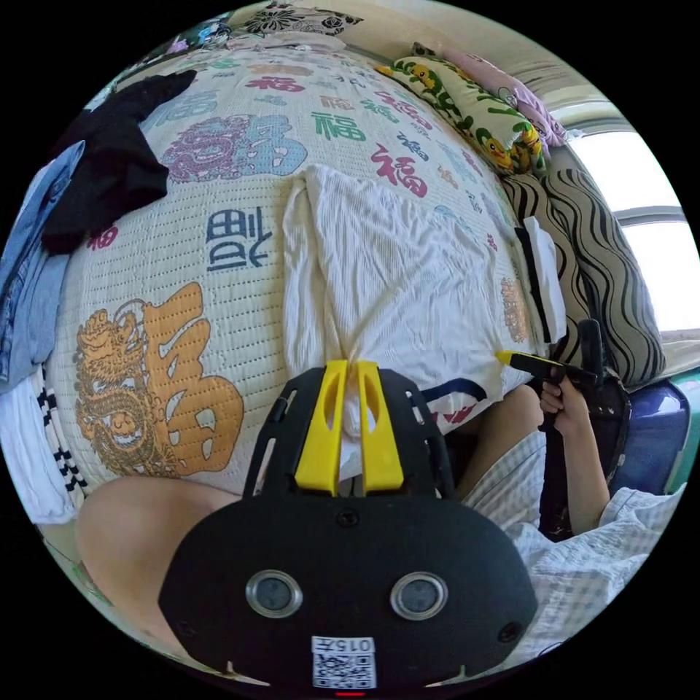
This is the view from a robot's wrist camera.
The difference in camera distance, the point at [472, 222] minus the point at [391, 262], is 13 cm.
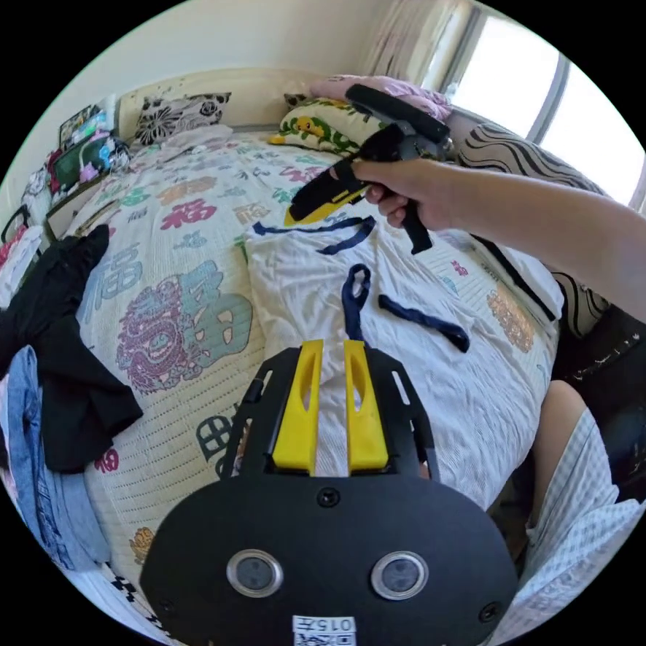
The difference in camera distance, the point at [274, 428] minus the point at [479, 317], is -28 cm.
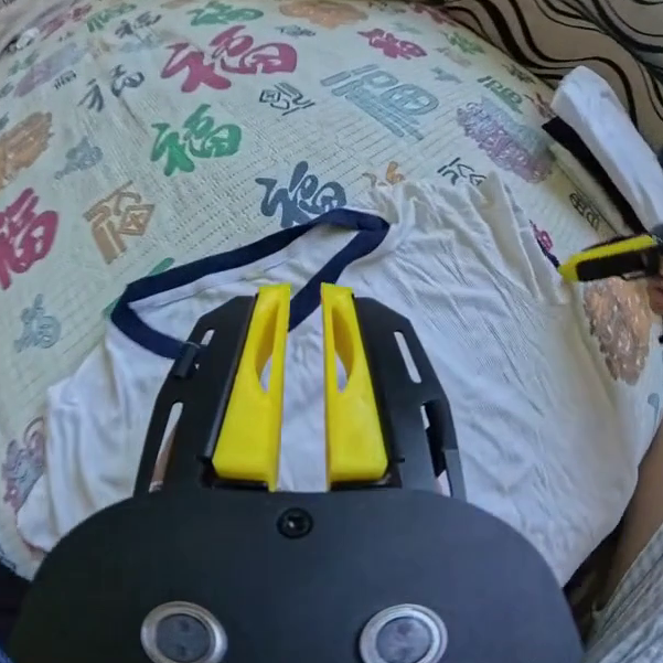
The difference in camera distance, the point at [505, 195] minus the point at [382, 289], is 7 cm.
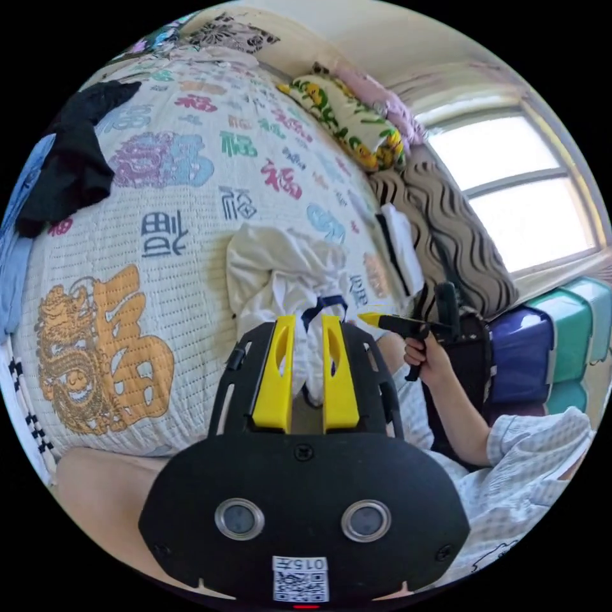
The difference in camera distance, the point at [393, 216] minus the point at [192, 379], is 49 cm.
